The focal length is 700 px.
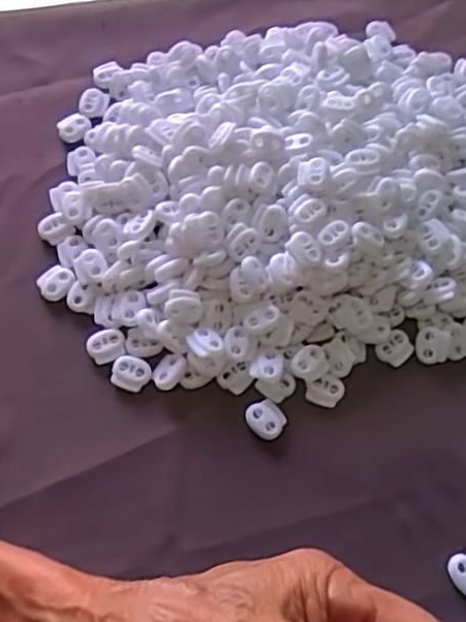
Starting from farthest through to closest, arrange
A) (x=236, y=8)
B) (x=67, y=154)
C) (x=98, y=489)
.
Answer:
(x=236, y=8), (x=67, y=154), (x=98, y=489)

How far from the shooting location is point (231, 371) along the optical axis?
403 millimetres

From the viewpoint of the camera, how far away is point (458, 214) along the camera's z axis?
0.42 m

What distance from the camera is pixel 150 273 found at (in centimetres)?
41.4

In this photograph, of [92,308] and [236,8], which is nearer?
[92,308]

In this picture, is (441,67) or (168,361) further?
(441,67)

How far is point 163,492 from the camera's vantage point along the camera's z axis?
15.09 inches

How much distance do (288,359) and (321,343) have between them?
0.077 feet

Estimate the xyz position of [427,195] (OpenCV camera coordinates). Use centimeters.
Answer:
(11.8, -7.0, 42.0)

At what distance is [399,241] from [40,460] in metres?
0.24

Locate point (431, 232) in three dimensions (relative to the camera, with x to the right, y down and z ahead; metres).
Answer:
(0.119, -0.047, 0.415)

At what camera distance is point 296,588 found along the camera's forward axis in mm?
212

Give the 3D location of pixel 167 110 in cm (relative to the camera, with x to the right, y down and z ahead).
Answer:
(-4.3, -13.2, 45.5)

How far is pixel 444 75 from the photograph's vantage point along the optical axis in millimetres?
486

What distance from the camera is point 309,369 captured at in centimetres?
39.8

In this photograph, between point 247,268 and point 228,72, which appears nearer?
point 247,268

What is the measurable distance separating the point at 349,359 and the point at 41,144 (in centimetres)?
24.8

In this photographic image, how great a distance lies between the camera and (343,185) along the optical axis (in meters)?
0.41

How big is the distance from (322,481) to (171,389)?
0.10m

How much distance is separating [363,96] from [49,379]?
0.26 metres

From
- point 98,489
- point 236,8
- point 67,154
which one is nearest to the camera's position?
point 98,489

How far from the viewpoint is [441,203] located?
0.42 metres
